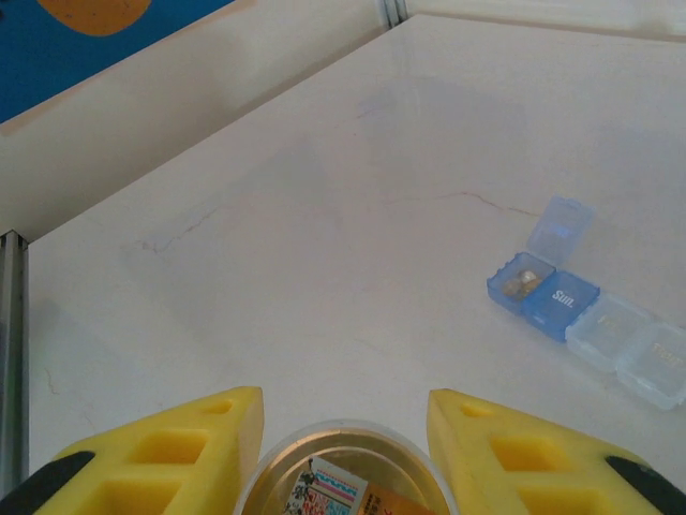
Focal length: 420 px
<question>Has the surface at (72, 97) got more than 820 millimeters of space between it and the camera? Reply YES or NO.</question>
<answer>NO</answer>
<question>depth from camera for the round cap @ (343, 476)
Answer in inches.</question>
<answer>3.2</answer>
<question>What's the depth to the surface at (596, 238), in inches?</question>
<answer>11.7</answer>
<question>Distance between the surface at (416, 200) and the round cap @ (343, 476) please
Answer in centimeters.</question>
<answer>32.6</answer>
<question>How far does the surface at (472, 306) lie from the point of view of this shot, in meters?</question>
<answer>0.290</answer>
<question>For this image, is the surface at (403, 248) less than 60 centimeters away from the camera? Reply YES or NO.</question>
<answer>YES</answer>
